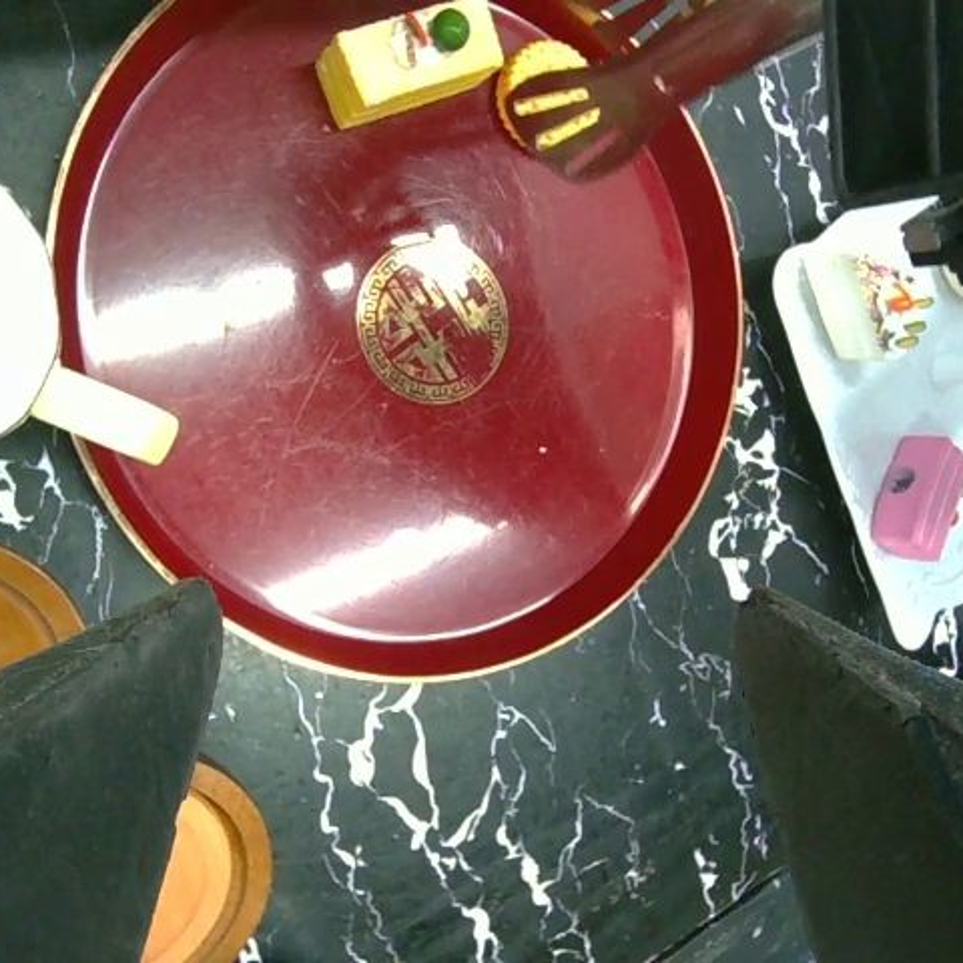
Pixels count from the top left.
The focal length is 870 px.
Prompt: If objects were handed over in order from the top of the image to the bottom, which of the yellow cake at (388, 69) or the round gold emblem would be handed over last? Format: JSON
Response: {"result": "the round gold emblem"}

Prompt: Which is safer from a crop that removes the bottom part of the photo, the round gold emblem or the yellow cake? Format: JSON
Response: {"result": "the yellow cake"}

